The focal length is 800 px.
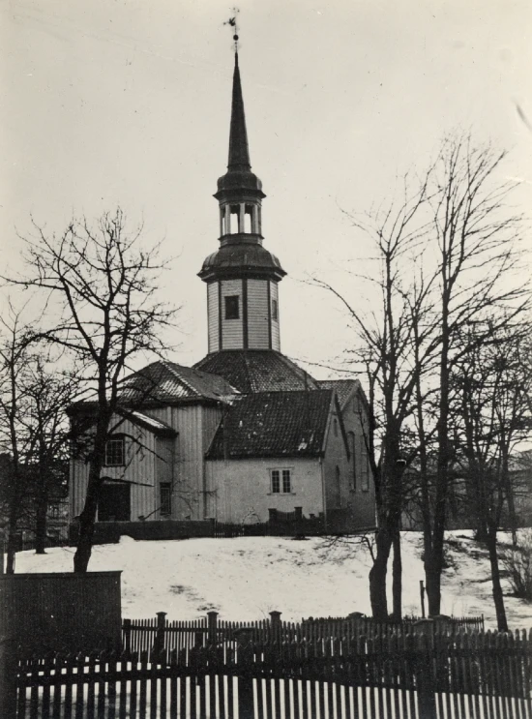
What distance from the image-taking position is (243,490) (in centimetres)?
3406

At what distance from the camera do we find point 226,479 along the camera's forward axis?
34.2 m

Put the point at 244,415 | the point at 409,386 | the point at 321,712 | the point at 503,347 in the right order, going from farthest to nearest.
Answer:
1. the point at 244,415
2. the point at 503,347
3. the point at 409,386
4. the point at 321,712

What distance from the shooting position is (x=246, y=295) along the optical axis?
4178 cm

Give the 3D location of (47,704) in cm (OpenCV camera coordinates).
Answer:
(-254, 402, 930)

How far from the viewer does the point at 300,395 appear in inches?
1444

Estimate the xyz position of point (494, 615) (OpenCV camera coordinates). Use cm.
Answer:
(666, 746, 2320)

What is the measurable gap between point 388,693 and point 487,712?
1377 millimetres

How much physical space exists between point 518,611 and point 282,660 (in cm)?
1647

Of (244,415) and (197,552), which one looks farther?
(244,415)

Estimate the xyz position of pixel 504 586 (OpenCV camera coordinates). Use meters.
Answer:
(8.32, 7.93, 27.81)

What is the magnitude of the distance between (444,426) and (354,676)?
5999 millimetres

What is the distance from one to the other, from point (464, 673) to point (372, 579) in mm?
5848

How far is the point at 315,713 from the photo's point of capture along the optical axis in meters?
9.59

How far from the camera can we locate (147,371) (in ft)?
120

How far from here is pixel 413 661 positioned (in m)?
10.1

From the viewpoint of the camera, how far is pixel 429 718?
9.78 meters

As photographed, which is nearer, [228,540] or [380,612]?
[380,612]

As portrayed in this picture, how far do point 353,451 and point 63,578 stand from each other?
2623 cm

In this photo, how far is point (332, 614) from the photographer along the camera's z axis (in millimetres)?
21500

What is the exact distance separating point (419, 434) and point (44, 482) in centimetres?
1269

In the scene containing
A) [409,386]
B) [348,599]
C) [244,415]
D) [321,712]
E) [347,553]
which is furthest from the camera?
[244,415]
